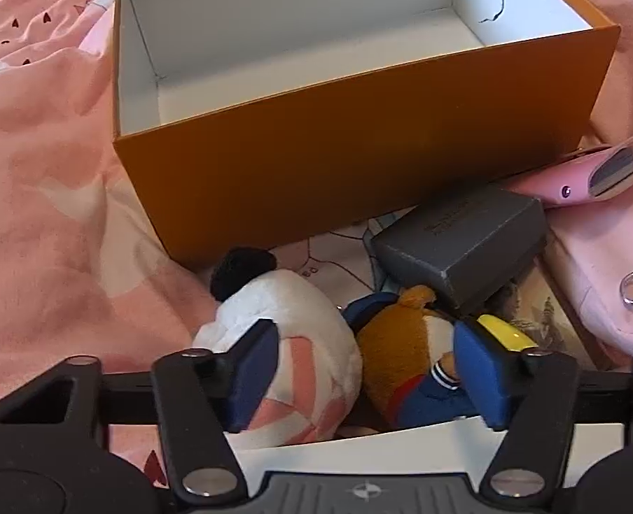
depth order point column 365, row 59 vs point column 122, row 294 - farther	Point column 365, row 59
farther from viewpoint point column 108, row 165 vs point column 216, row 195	Point column 108, row 165
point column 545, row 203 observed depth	267 millimeters
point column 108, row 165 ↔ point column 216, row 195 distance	142 millimeters
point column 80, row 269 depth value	265 millimeters
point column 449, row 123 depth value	267 millimeters
